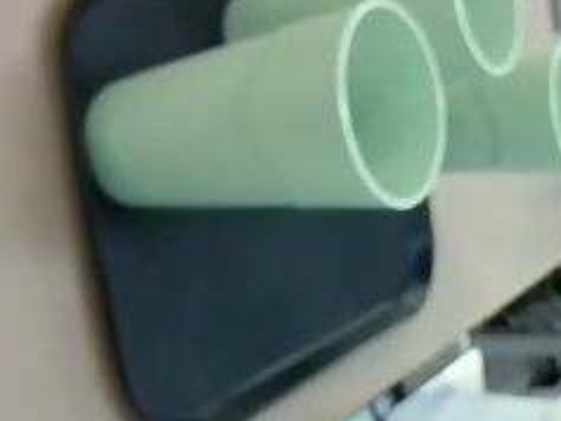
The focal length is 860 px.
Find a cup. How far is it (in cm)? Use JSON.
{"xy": [318, 112], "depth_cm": 32.1}
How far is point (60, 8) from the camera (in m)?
0.40
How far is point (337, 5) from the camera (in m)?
0.44
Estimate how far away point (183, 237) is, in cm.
46.8
